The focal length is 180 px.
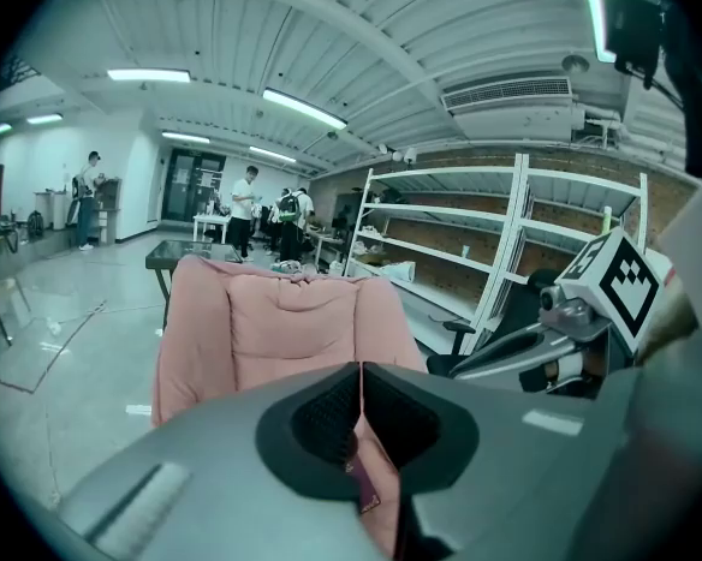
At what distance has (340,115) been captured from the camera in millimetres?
2365

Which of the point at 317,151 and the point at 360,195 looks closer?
the point at 360,195

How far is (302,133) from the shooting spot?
10.607ft

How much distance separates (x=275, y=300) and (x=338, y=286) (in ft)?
0.611

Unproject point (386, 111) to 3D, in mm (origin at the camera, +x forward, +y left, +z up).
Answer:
(2027, -495, 2466)

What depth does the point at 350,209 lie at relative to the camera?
3176 millimetres

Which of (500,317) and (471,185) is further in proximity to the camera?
(471,185)

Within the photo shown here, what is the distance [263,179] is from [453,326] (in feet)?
19.425

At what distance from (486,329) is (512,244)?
723 millimetres

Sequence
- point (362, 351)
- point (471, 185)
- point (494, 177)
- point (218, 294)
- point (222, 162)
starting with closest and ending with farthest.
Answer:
point (218, 294), point (362, 351), point (494, 177), point (471, 185), point (222, 162)

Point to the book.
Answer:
[364, 483]

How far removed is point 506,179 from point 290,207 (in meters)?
2.815

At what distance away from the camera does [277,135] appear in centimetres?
340.0

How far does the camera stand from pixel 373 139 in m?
3.005

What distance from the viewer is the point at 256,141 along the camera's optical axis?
139.53 inches

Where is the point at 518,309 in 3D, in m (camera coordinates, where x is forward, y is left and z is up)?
(0.877, -1.035, -0.187)

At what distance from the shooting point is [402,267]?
1979 mm

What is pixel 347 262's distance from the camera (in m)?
2.719
